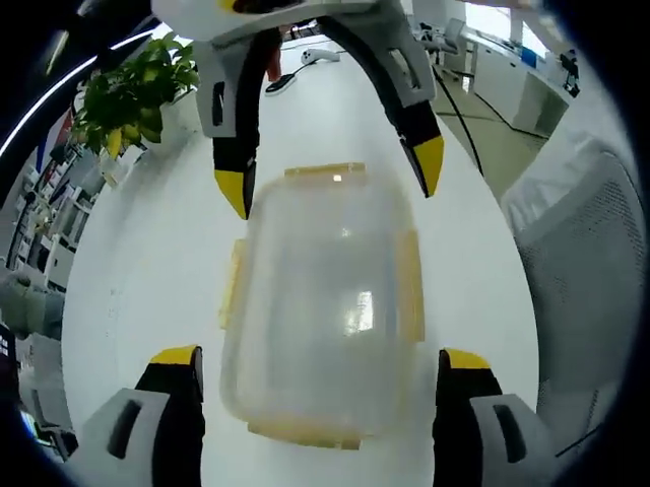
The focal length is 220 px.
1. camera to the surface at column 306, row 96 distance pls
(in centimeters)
Along the camera's viewing axis, the surface at column 306, row 96 is 35.6 cm out.
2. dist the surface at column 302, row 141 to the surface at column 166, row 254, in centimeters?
From the surface at column 302, row 141 to the surface at column 166, row 254 it is 25.9 cm.
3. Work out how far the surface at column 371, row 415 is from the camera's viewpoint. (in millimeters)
In this image, the depth of the surface at column 371, row 415 is roughly 132 mm.
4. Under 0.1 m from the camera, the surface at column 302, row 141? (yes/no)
No.
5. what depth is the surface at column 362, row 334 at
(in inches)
Measured from the camera, the surface at column 362, row 334 is 6.5 in away.
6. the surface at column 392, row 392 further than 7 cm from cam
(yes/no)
Yes.
